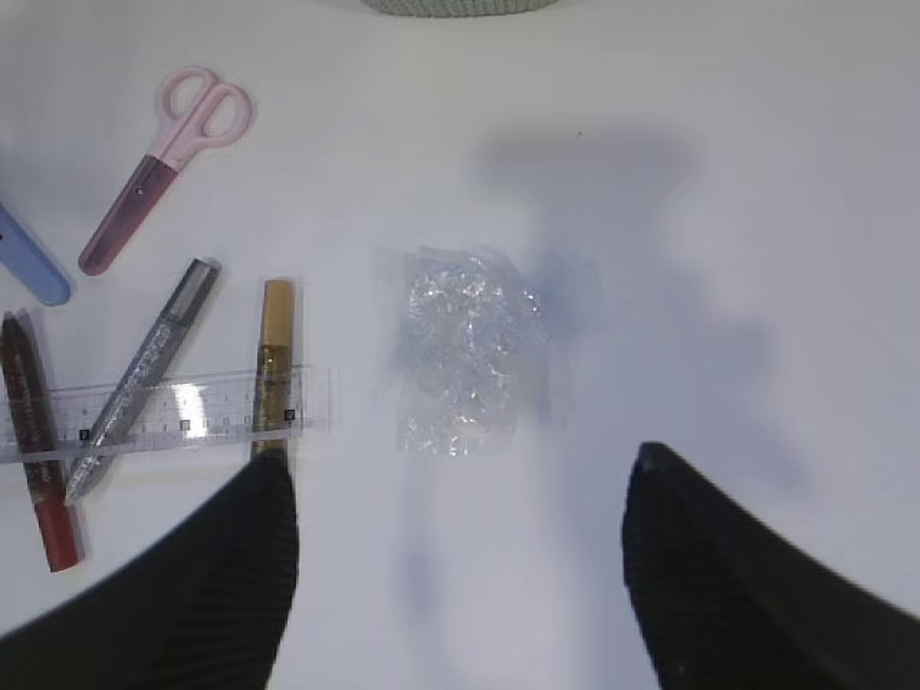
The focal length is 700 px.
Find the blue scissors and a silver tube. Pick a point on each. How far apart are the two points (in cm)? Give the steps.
Blue scissors: pixel (23, 258), depth ≈ 36.7 cm
Silver tube: pixel (145, 373), depth ≈ 34.1 cm
Difference across the image ≈ 9.4 cm
Depth difference = 36.7 - 34.1 = 2.6 cm
Distance = √(difference across the image² + depth difference²) = √(9.4² + 2.6²) = 9.8 cm
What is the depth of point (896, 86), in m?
0.327
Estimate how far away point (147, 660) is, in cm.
6.7
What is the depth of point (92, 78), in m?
0.390
